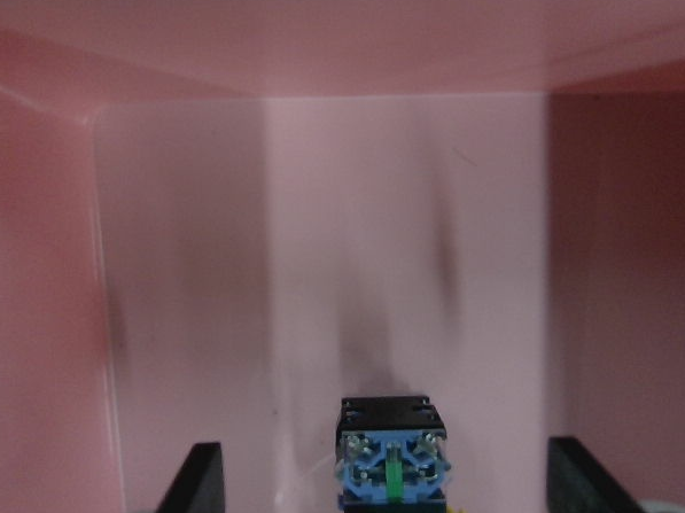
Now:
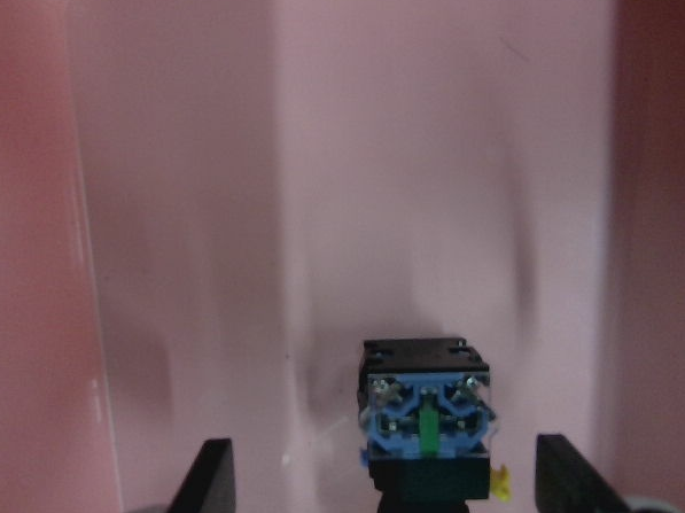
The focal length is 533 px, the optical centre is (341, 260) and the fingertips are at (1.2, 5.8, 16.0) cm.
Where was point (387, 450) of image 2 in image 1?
[359, 496]
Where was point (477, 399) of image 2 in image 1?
[435, 452]
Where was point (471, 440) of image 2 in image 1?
[430, 487]
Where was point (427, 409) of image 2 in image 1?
[392, 460]
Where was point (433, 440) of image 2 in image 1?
[398, 487]
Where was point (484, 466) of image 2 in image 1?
[442, 510]
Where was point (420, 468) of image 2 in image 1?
[387, 512]
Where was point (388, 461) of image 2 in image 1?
[360, 506]
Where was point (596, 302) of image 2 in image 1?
[539, 365]
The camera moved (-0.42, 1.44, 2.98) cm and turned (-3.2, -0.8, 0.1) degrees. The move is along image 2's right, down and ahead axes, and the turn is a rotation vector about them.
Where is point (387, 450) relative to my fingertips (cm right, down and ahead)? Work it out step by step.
Same point in image 1: (359, 496)
Lens distortion: small
With the camera's turn undone = (359, 496) rotated by (3.2, 0.8, -0.1) degrees = (366, 461)
Disparity in x = 366 - 387 = -21 px
Pixels from centre = 366 - 341 = 25 px
Depth = (focal length * move right - pixels from centre * move ahead) / disparity = (533 * (-0.42) - 25 * 2.98) / (-21) = (-223.86 - 74.5) / (-21) = -298.36 / (-21) = 14.2 cm
Right of the camera = (x - centre x) * depth / focal length = (387 - 341) * 14.2 / 533 = 1.2 cm
Down from the camera = (y - centre y) * depth / focal length = (450 - 260) * 14.2 / 533 = 5.1 cm
From the fingertips = (right, down, depth) - fingertips = (1.2, 5.1, 14.2) - (1.2, 5.8, 16.0) = (0.0, -0.7, -1.8) cm
Is that point where the fingertips would close? yes
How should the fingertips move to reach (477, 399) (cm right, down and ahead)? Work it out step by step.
Same point in image 1: (435, 452)
Lens distortion: small
With the camera's turn undone = (435, 452) rotated by (3.2, 0.8, -0.1) degrees = (441, 419)
Disparity in x = 441 - 477 = -36 px
Pixels from centre = 441 - 341 = 100 px
Depth = (focal length * move right - pixels from centre * move ahead) / disparity = (533 * (-0.42) - 100 * 2.98) / (-36) = (-223.86 - 298) / (-36) = -521.86 / (-36) = 14.5 cm
Right of the camera = (x - centre x) * depth / focal length = (477 - 341) * 14.5 / 533 = 3.7 cm
Down from the camera = (y - centre y) * depth / focal length = (399 - 260) * 14.5 / 533 = 3.8 cm
From the fingertips = (right, down, depth) - fingertips = (3.7, 3.8, 14.5) - (1.2, 5.8, 16.0) = (2.5, -2.0, -1.5) cm
Is that point where the fingertips would close? no
